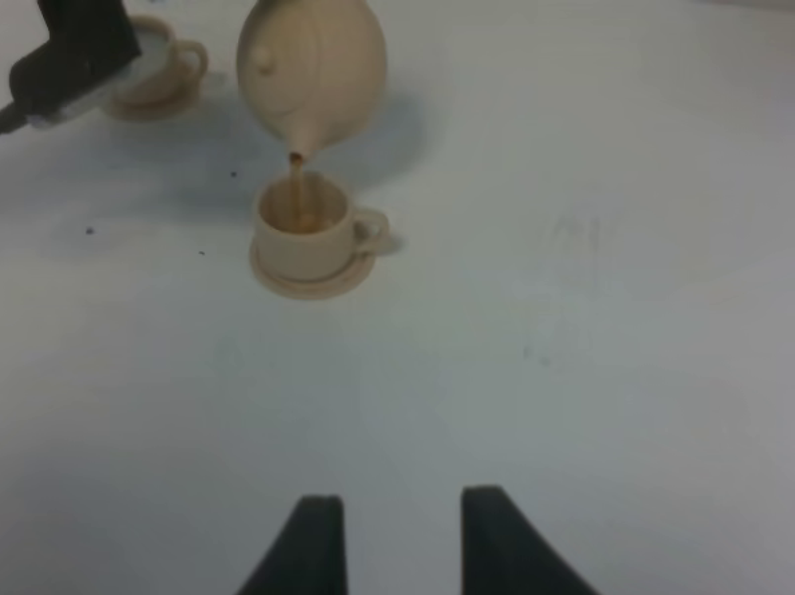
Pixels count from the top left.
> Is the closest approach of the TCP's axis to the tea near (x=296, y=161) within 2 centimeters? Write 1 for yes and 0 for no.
0
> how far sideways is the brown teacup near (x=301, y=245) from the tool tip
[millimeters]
I'd say 37 millimeters left.
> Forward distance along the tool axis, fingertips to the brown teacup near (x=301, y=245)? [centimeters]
About 31.6 centimeters.
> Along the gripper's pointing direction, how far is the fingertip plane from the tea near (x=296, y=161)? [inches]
13.4 inches or so.
